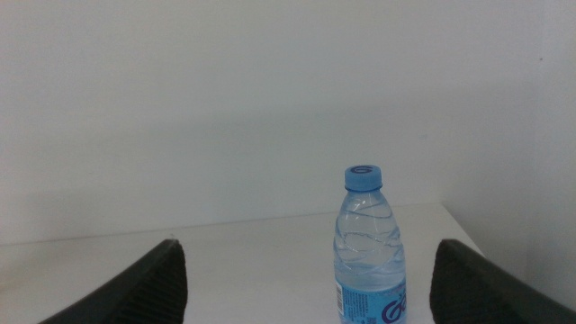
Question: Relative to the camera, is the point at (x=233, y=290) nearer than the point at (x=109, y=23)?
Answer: yes

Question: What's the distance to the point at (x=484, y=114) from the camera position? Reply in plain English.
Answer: Looking through the camera, the point at (x=484, y=114) is about 61.1 cm away.

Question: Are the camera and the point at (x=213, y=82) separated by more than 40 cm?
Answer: yes

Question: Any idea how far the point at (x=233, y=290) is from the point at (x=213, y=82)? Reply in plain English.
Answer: As the crow flies, the point at (x=233, y=290) to the point at (x=213, y=82) is 29.8 cm.

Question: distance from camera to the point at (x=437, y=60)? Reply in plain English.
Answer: Seen from the camera, the point at (x=437, y=60) lies at a depth of 58.6 cm.

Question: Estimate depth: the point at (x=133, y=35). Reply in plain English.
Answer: Along the camera's viewing axis, the point at (x=133, y=35) is 58.3 cm out.

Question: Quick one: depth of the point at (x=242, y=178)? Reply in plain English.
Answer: From the viewpoint of this photo, the point at (x=242, y=178) is 65.3 cm away.

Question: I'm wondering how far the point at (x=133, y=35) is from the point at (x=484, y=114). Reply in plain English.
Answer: The straight-line distance between the point at (x=484, y=114) and the point at (x=133, y=35) is 52.7 cm.

